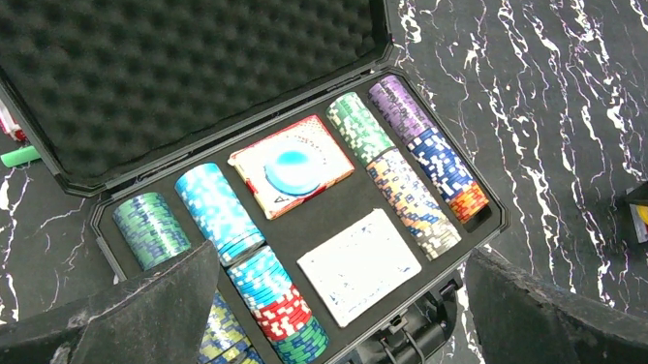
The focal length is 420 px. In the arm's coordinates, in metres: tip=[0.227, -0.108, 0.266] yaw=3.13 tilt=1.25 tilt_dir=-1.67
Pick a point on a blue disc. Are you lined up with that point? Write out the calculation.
Blue disc: at (293, 176)
Going straight down, the gripper lands at: (275, 311)
Gap right in the image ≈ 0.010 m
Gap up in the image ≈ 0.114 m
Image right, in the arm's axes = (cos(yaw), sin(yaw)) = (cos(3.13), sin(3.13)) = (-1.000, 0.012)
Image up, in the arm's axes = (-sin(yaw), cos(yaw)) = (-0.012, -1.000)
Move = gap right * image right + gap up * image up = 0.010 * (-1.000, 0.012) + 0.114 * (-0.012, -1.000) = (-0.011, -0.114) m
Goal = tip + move = (0.227, -0.108) + (-0.011, -0.114) = (0.216, -0.222) m
Distance to move = sqrt((-0.011)^2 + (-0.114)^2) = 0.115 m
Lined up (within 0.02 m)? 0.115 >= 0.02, so no
